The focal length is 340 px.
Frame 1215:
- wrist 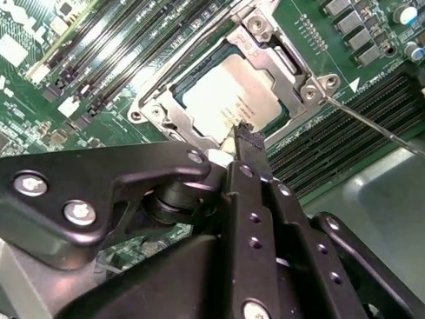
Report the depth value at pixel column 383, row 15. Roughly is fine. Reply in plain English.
It's roughly 17 centimetres from the lens.

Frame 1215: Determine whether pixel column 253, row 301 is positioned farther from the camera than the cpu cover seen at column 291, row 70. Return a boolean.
False

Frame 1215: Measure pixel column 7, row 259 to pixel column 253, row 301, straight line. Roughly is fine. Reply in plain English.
5 centimetres

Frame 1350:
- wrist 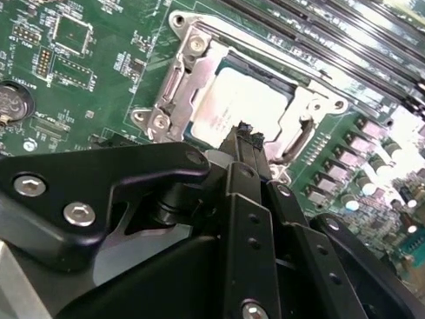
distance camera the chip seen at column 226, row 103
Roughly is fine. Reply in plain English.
18 centimetres or so.

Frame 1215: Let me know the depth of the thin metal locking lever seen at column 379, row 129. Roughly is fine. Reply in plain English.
That's 15 centimetres.

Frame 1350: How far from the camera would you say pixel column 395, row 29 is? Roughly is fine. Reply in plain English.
About 16 centimetres from the camera.

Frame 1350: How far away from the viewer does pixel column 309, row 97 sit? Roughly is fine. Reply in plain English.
Pixel column 309, row 97 sits about 18 centimetres away.

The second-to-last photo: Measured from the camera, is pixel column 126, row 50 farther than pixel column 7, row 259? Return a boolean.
True

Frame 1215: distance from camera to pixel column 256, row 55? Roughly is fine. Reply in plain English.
Somewhere near 17 centimetres.

